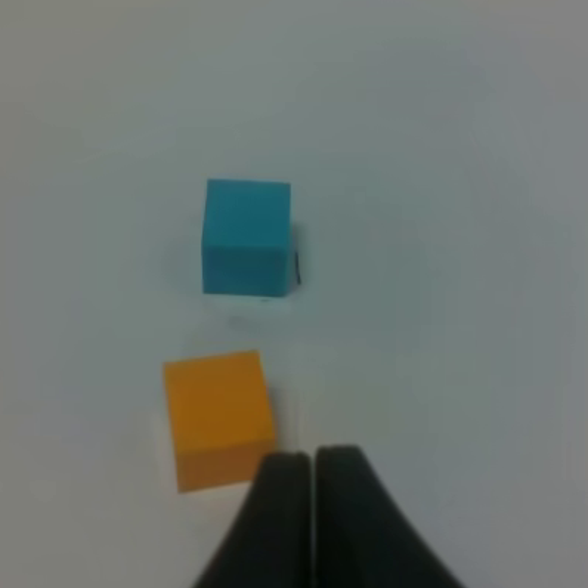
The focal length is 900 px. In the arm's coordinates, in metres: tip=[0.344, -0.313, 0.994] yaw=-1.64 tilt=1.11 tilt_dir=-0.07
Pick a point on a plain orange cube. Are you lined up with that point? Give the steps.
Plain orange cube: at (217, 393)
Where the gripper would land if lowered straight down: below the picture
Gap right in the picture: about -0.017 m
Gap up in the picture: about 0.147 m
Picture right, in the arm's axes = (cos(yaw), sin(yaw)) = (cos(-1.64), sin(-1.64)) = (-0.069, -0.998)
Picture up, in the arm's axes = (-sin(yaw), cos(yaw)) = (0.998, -0.069)
Move = gap right * picture right + gap up * picture up = -0.017 * (-0.069, -0.998) + 0.147 * (0.998, -0.069) = (0.148, 0.007) m
Goal = tip + move = (0.344, -0.313) + (0.148, 0.007) = (0.492, -0.306) m
Length of the move = sqrt(0.148^2 + 0.007^2) = 0.148 m
Lined up (within 0.02 m)? 0.148 >= 0.02, so no
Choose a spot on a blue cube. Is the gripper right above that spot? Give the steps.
Blue cube: at (247, 222)
Where the gripper would land if lowered straight down: below the picture
Gap right in the picture: about -0.006 m
Gap up in the picture: about 0.235 m
Picture right, in the arm's axes = (cos(yaw), sin(yaw)) = (cos(-1.64), sin(-1.64)) = (-0.069, -0.998)
Picture up, in the arm's axes = (-sin(yaw), cos(yaw)) = (0.998, -0.069)
Move = gap right * picture right + gap up * picture up = -0.006 * (-0.069, -0.998) + 0.235 * (0.998, -0.069) = (0.235, -0.010) m
Goal = tip + move = (0.344, -0.313) + (0.235, -0.010) = (0.579, -0.323) m
Length of the move = sqrt(0.235^2 + (-0.010)^2) = 0.235 m
Lined up (within 0.02 m)? 0.235 >= 0.02, so no
